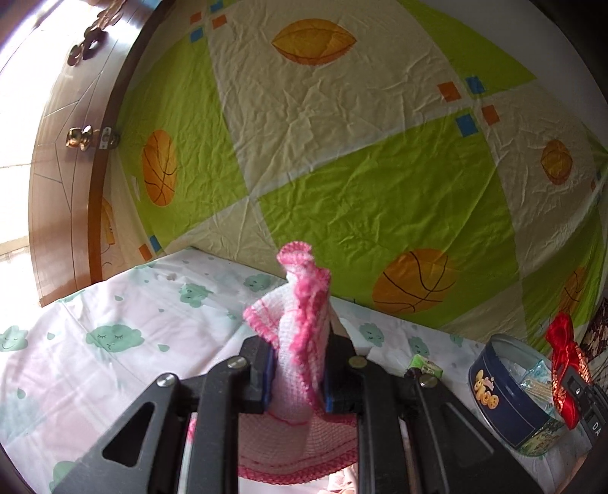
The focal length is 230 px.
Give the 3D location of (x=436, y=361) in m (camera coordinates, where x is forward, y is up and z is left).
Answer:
(0.306, -0.167, -0.229)

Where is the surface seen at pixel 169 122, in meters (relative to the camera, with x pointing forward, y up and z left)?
(0.366, 0.283, 0.264)

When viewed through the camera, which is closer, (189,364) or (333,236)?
(189,364)

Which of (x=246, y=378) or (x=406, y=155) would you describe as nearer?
(x=246, y=378)

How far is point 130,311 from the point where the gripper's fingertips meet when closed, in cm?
22.5

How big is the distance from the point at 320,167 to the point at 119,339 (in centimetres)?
35.2

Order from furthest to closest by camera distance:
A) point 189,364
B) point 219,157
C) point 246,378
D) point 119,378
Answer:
point 219,157 > point 189,364 > point 119,378 > point 246,378

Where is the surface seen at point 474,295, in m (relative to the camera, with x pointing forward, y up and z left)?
(0.355, -0.070, -0.347)

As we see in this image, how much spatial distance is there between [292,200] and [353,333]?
0.751 ft

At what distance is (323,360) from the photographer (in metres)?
0.087

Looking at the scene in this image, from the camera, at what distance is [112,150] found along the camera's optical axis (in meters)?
0.434

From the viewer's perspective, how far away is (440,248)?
33.2cm

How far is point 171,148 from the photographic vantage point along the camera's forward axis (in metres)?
0.385

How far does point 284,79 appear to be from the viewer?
303mm

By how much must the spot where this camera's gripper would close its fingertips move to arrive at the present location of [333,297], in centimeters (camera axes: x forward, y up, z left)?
(29.3, -3.6, -6.8)

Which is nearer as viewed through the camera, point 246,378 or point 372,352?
point 246,378

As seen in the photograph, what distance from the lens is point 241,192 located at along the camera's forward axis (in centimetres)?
37.7

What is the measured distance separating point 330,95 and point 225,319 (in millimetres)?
366

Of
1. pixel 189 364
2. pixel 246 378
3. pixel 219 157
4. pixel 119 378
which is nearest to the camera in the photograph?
pixel 246 378

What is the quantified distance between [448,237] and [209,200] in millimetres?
424

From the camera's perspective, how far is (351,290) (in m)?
0.403

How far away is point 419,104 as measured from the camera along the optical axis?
27.3 cm

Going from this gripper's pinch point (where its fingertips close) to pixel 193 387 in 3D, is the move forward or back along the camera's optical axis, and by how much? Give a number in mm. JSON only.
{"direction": "back", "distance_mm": 60}

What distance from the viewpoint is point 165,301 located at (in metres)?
0.271

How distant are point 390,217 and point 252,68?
14.03 inches

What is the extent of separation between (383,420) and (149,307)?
288 mm

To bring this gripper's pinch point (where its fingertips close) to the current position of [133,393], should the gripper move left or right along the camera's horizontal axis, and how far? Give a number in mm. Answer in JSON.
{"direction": "left", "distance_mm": 137}
